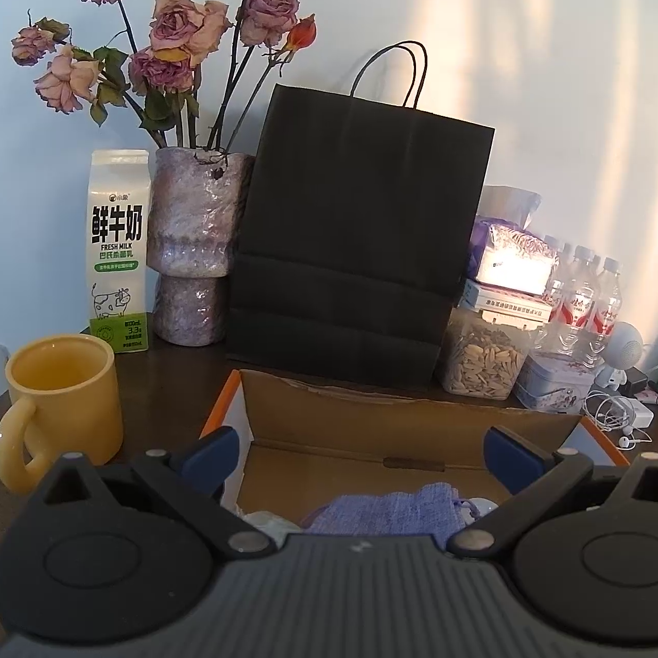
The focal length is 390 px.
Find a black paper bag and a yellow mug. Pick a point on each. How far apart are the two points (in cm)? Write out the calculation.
Black paper bag: at (360, 239), depth ≈ 41.6 cm
Yellow mug: at (64, 398), depth ≈ 19.8 cm
Offset in the image plane ≈ 24.7 cm
Depth offset = 41.6 - 19.8 = 21.8 cm
Total distance = √(offset in the image plane² + depth offset²) = √(24.7² + 21.8²) = 32.9 cm
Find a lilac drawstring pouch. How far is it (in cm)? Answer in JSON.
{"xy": [391, 512], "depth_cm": 23.5}
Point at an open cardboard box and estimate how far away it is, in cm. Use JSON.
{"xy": [406, 403], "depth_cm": 30.9}
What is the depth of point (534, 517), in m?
0.064
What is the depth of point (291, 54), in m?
0.249
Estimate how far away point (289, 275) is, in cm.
42.8
